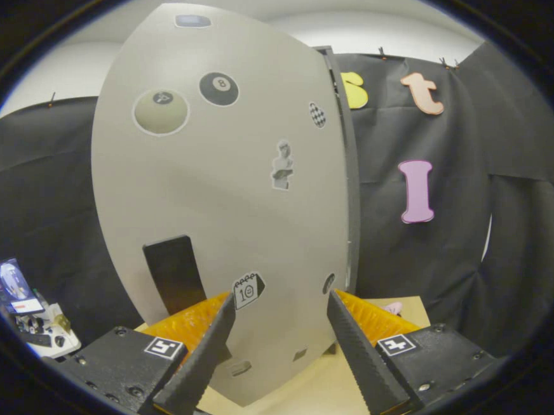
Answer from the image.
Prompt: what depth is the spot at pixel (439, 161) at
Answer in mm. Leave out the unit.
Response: 705

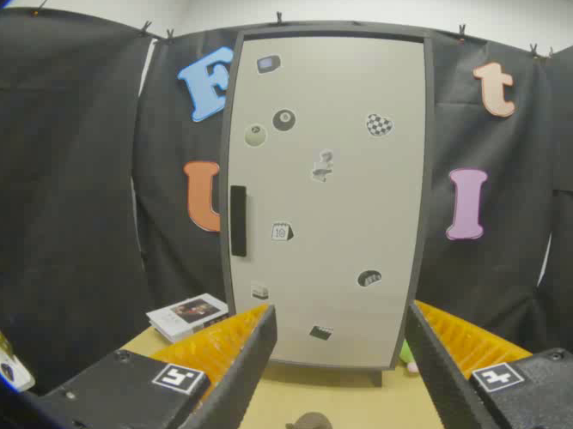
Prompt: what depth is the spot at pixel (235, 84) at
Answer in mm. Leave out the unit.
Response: 495

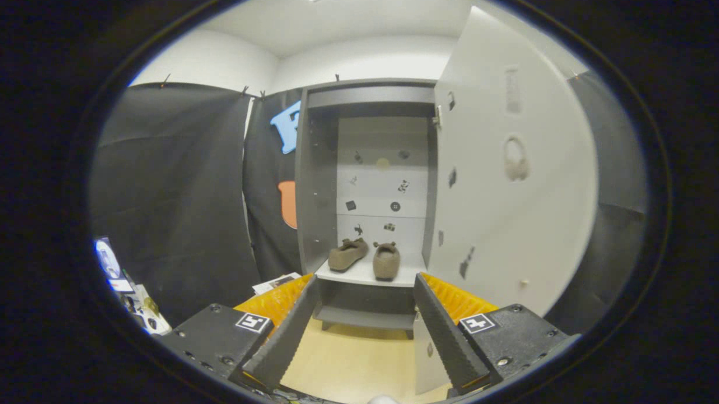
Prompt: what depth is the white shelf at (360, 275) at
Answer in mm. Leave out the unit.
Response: 526

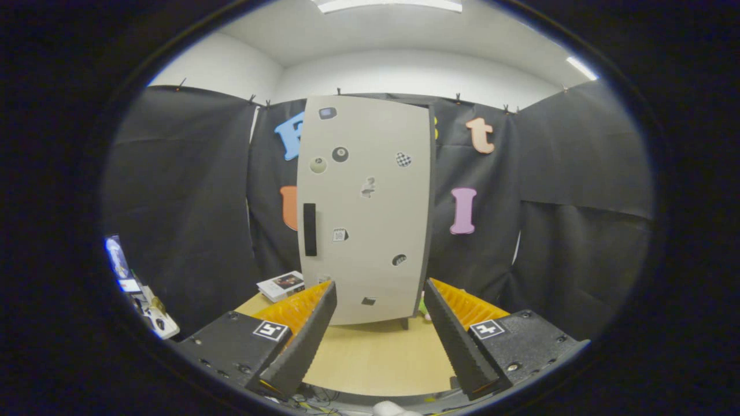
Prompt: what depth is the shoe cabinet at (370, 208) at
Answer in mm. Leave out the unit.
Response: 496

